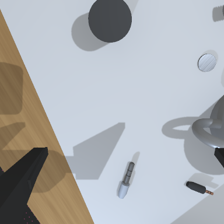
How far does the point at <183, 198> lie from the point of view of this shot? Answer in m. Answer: The point at <183, 198> sits about 0.295m away.
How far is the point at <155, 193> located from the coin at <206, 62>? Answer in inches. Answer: About 6.8in apart.
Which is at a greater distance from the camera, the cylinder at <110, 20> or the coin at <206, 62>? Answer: The coin is deeper.
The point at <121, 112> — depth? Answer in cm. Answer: The depth is 25.6cm.
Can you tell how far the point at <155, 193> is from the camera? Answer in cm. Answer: The depth is 29.2cm.
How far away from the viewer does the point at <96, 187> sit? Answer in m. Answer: Around 0.289m.
